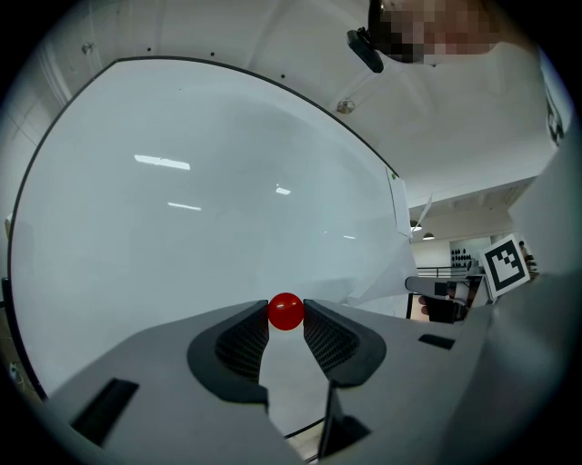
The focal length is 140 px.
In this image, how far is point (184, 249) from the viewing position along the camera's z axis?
0.444 feet

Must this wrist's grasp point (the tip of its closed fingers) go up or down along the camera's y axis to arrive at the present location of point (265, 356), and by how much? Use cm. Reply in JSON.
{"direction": "down", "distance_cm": 13.0}

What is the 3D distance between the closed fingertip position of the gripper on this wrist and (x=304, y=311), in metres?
0.01

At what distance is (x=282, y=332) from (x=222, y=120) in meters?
0.35

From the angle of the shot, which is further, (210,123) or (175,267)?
(210,123)

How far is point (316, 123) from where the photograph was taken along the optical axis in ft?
0.96

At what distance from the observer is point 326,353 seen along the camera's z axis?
7.3cm

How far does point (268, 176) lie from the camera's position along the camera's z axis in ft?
0.67

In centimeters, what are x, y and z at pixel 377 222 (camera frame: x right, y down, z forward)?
(25.4, -2.8, 36.0)

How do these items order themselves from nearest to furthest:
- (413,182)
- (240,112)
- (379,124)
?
1. (240,112)
2. (379,124)
3. (413,182)

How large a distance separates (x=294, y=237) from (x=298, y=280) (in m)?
0.07

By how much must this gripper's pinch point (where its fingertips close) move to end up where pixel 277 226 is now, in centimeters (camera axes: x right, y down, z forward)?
(-2.7, -6.2, 9.0)

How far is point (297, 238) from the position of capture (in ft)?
0.70

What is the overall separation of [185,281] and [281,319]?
0.391 feet

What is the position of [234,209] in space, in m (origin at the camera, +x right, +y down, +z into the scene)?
(-0.075, -0.031, 0.172)

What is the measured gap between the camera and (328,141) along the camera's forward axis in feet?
0.99

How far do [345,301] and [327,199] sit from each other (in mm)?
209

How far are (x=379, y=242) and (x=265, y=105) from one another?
443mm

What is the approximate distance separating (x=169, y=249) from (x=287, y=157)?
228 millimetres

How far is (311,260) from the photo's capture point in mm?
222

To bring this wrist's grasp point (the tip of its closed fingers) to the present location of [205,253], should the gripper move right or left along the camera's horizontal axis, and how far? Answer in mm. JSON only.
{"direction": "left", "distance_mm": 110}

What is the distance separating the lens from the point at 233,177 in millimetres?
176

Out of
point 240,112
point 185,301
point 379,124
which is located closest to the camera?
point 185,301

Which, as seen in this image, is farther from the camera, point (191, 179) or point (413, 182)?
point (413, 182)

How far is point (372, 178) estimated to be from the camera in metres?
0.39

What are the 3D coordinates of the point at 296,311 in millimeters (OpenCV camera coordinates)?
(5, 64, 101)
